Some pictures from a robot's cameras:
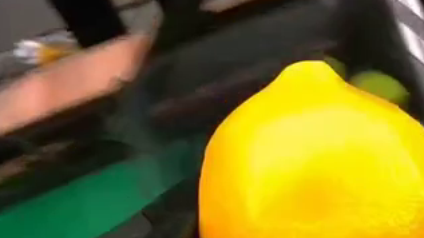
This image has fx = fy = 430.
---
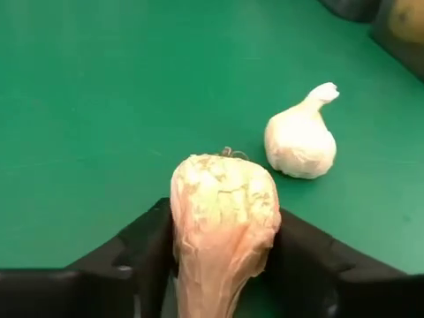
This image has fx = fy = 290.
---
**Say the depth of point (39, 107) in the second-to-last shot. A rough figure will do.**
44 cm.

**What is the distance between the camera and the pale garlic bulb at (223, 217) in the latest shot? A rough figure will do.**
8 cm.

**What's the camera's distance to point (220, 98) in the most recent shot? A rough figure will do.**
16 cm.

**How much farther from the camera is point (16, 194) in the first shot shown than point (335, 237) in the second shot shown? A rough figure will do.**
28 cm.

